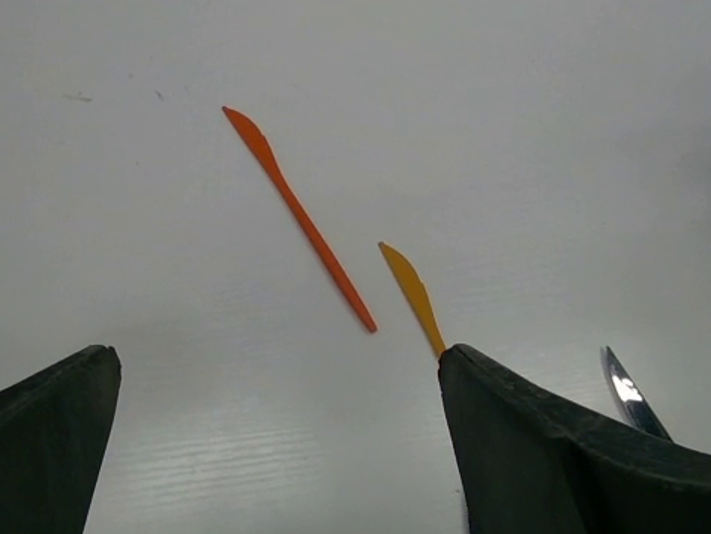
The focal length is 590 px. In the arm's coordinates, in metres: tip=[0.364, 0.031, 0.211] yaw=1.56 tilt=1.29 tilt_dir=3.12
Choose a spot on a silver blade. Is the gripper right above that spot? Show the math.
Silver blade: pixel (635, 408)
Going straight down, the gripper lands at: (281, 452)
Offset right in the picture ≈ 0.212 m
Offset up in the picture ≈ 0.025 m
Picture right, in the arm's axes = (cos(yaw), sin(yaw)) = (cos(1.56), sin(1.56)) = (0.011, 1.000)
Picture up, in the arm's axes = (-sin(yaw), cos(yaw)) = (-1.000, 0.011)
Move = offset right × picture right + offset up × picture up = 0.212 × (0.011, 1.000) + 0.025 × (-1.000, 0.011) = (-0.023, 0.212) m
Goal = tip + move = (0.364, 0.031) + (-0.023, 0.212) = (0.341, 0.243) m
Distance to move = √((-0.023)² + 0.212²) = 0.213 m
Lined up (within 0.02 m)? 0.213 ≥ 0.02, so no
